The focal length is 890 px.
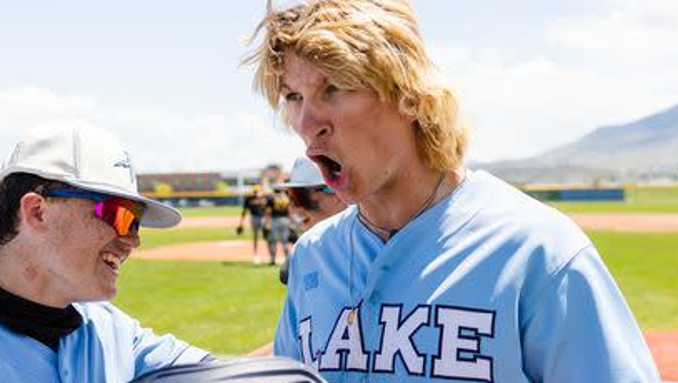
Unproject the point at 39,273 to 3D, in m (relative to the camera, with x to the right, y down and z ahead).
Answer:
(-0.90, 0.25, 2.72)

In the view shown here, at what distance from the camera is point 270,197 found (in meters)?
18.9

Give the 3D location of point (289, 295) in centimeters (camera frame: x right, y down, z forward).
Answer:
(-14, 30, 257)

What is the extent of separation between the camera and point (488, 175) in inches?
90.2

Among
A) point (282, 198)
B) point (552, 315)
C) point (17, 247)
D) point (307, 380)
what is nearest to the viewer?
point (307, 380)

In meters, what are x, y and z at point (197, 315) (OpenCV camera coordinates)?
(-2.00, 1.74, 12.72)

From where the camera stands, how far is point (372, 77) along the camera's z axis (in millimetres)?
2039

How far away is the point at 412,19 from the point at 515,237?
0.58 meters

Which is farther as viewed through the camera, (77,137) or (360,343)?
(77,137)

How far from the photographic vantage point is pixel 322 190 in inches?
245

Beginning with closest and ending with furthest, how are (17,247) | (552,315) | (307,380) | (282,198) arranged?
(307,380) < (552,315) < (17,247) < (282,198)

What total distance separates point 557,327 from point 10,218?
1.75 m

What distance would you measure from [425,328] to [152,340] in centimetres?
144

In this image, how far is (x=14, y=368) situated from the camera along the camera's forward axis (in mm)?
2567

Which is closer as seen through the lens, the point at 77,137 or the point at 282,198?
the point at 77,137

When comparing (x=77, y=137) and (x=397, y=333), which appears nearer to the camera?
(x=397, y=333)

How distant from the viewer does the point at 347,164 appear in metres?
2.16

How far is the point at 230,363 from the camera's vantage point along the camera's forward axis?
156 cm

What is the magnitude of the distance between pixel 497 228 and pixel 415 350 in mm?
332

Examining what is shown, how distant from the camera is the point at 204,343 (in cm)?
1052

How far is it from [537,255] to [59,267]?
1.49 metres

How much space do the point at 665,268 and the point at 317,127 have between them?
58.7 ft

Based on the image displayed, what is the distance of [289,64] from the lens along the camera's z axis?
6.99ft
